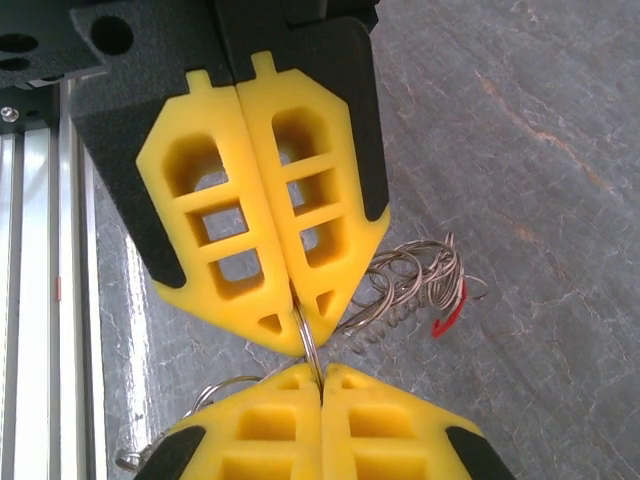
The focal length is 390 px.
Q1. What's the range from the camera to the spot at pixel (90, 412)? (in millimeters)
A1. Around 274 mm.

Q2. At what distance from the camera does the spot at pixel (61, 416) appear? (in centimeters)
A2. Around 27.2 cm.

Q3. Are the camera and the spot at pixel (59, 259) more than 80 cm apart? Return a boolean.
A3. False

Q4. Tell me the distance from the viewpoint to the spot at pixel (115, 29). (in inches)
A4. Around 2.6 in.

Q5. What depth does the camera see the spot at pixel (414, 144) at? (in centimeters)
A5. Around 37.2 cm.

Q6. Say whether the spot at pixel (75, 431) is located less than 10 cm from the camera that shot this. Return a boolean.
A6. False

